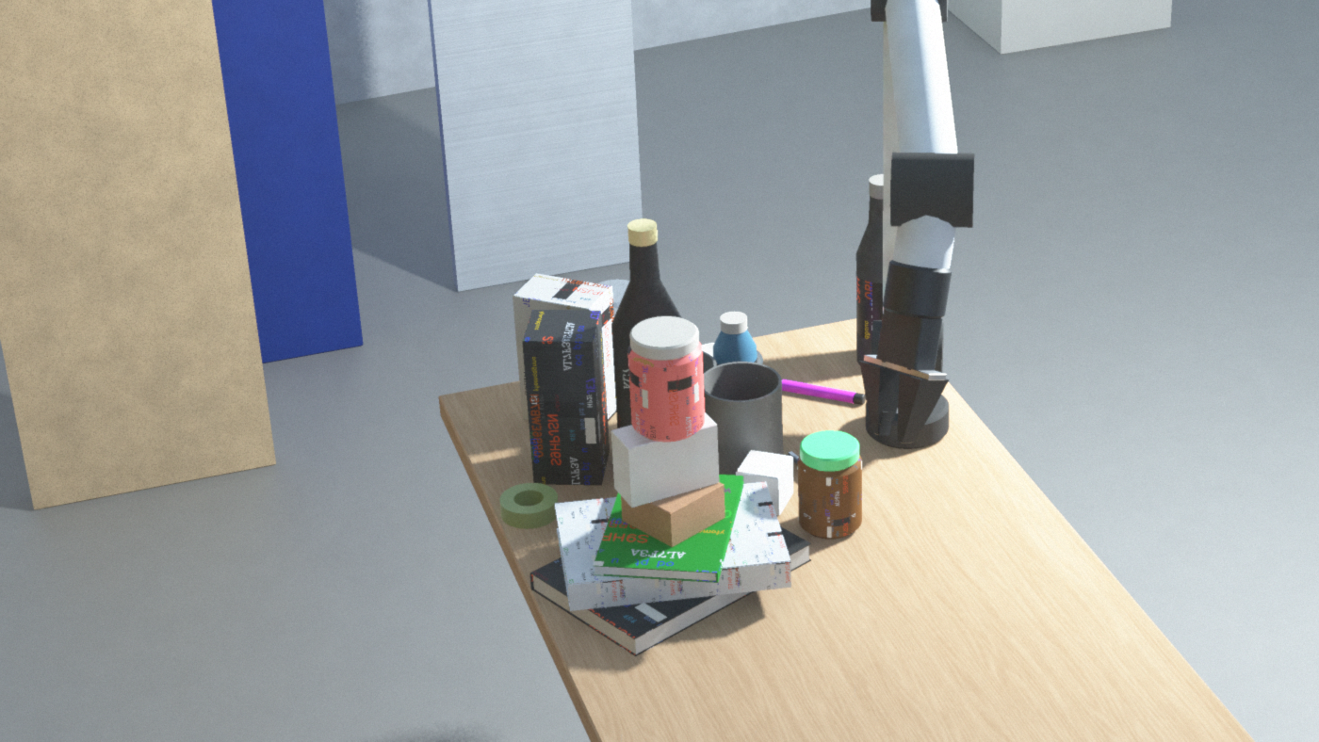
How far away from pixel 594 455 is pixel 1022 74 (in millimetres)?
2776

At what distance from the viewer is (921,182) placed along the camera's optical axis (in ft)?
7.419

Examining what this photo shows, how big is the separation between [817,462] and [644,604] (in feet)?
0.776

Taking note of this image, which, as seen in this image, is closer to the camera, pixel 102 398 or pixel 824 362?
pixel 824 362

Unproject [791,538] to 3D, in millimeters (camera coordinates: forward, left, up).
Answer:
(2513, -136, -171)

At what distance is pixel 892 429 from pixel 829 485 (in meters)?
0.203

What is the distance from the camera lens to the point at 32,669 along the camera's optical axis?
11.329 feet

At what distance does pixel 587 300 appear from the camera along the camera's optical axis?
269.5 cm

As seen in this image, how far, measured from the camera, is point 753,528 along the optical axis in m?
2.474

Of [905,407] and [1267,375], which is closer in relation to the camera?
[905,407]

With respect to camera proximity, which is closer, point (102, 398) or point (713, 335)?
point (102, 398)

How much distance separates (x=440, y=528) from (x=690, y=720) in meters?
1.487

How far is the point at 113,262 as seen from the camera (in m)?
3.670

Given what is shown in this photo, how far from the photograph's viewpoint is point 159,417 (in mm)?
3811

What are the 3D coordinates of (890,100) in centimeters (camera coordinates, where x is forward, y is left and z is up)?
(252.4, -23.8, 27.9)

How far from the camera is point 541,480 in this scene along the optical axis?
8.737 ft

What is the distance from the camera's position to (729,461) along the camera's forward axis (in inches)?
103.57
